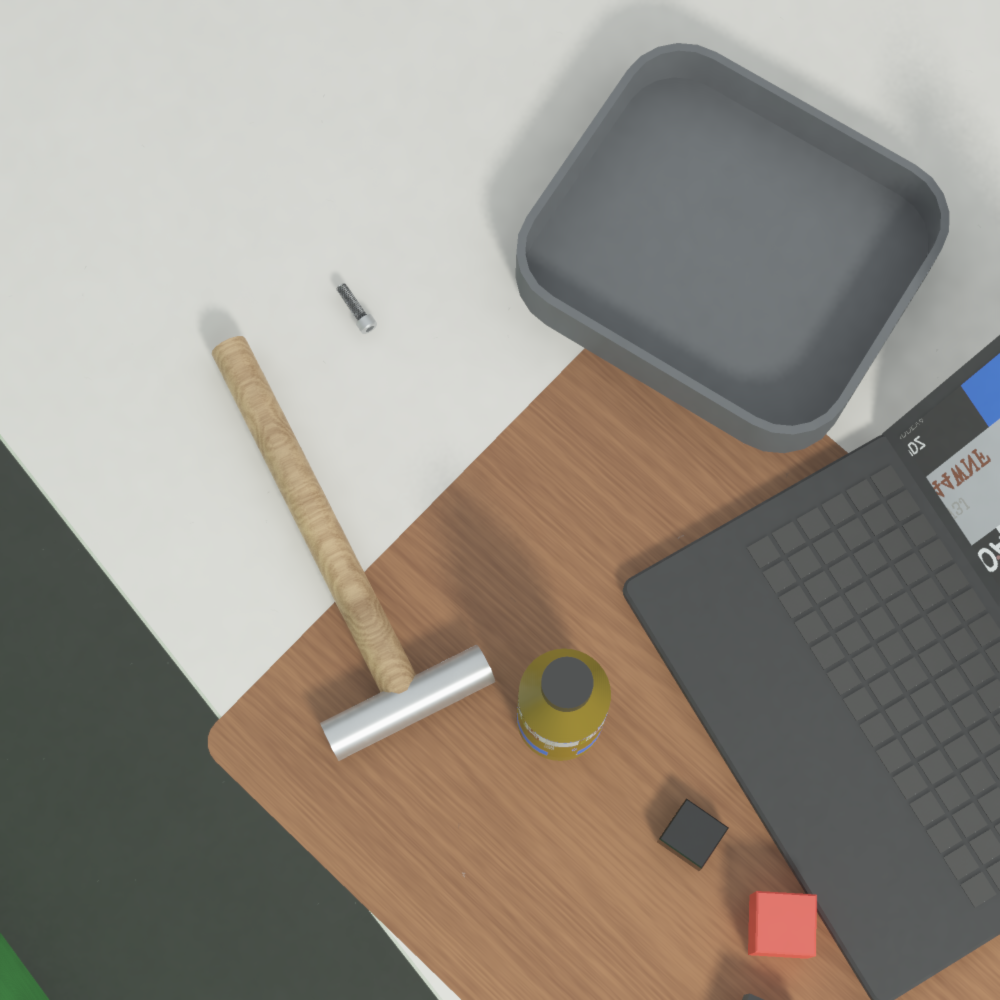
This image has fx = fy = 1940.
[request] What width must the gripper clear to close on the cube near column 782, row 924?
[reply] ~1.5in
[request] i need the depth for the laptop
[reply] ~48.4in
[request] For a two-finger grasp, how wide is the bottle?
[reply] ~2.1in
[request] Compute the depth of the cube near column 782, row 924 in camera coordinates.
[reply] ~45.9in
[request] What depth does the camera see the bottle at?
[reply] ~43.8in
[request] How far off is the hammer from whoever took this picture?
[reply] ~48.5in
